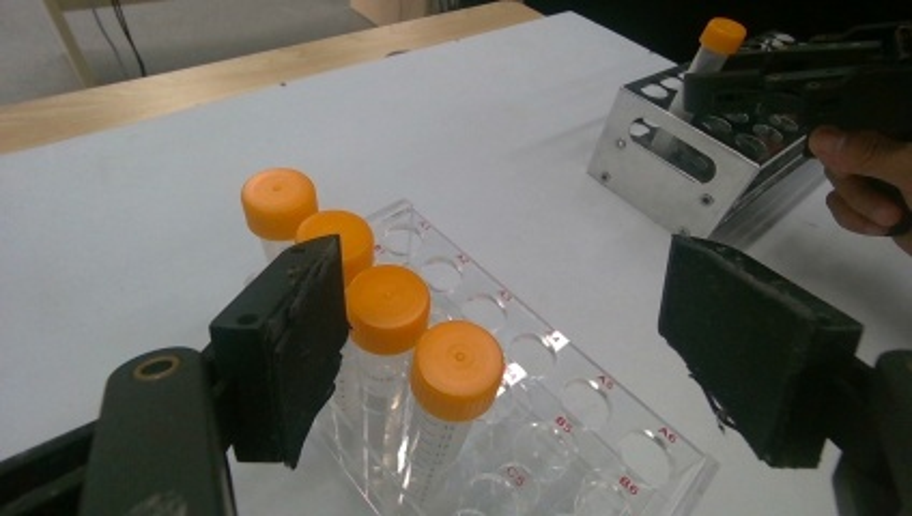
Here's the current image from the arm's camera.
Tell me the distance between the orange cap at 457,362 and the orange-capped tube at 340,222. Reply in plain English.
About 5.2 centimetres.

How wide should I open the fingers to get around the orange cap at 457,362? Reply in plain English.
Around 2.0 centimetres across.

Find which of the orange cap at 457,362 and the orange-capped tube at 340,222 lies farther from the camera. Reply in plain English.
I think the orange-capped tube.

